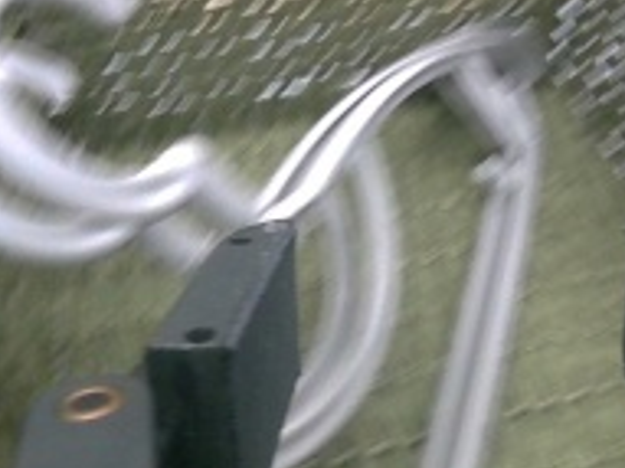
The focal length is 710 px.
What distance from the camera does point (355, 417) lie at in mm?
249

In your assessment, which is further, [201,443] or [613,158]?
[613,158]

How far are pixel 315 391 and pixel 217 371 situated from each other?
174 mm

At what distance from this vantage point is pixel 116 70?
0.32 meters

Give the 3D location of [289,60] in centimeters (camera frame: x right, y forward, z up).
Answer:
(-0.9, 33.2, 8.1)

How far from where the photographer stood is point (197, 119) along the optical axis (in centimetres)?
34.0

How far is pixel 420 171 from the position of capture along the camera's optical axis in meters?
0.32

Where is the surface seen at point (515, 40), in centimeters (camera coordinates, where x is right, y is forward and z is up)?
(10.2, 34.4, 9.7)

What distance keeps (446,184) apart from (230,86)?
0.11m

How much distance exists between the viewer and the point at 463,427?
24.3 cm

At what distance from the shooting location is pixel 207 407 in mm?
74

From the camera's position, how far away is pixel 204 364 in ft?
0.24

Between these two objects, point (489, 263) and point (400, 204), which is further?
point (400, 204)

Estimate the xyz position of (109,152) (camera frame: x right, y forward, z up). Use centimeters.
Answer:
(-8.9, 33.0, 3.7)

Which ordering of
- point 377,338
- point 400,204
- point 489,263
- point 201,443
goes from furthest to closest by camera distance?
point 400,204 → point 489,263 → point 377,338 → point 201,443

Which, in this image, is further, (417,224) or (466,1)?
(466,1)

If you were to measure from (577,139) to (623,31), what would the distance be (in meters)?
0.06

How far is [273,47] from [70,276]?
0.13m

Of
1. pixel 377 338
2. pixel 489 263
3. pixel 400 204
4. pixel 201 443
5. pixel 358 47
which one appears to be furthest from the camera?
pixel 358 47

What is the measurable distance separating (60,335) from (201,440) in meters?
0.21

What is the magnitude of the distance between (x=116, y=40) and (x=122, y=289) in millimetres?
106

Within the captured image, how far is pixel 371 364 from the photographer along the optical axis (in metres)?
0.24

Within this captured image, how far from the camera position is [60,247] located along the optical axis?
168 millimetres
